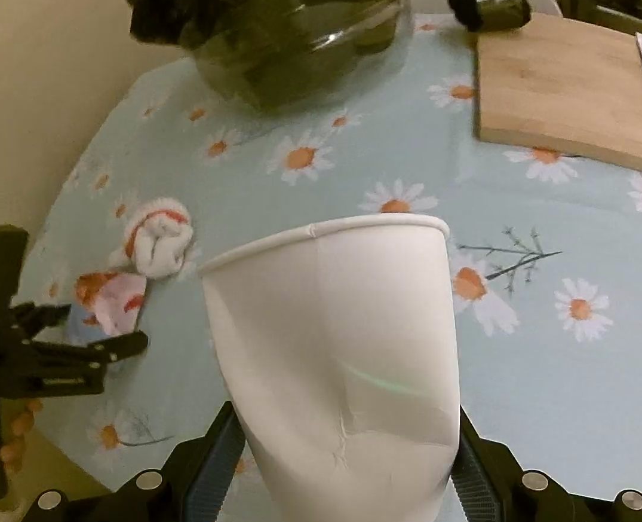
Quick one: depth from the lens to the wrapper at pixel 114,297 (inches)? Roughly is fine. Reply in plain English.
Looks like 11 inches.
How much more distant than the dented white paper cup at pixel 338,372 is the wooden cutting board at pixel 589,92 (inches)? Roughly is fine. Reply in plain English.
Around 6 inches, I think.
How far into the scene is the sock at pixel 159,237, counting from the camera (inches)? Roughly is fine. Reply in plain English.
Around 11 inches.
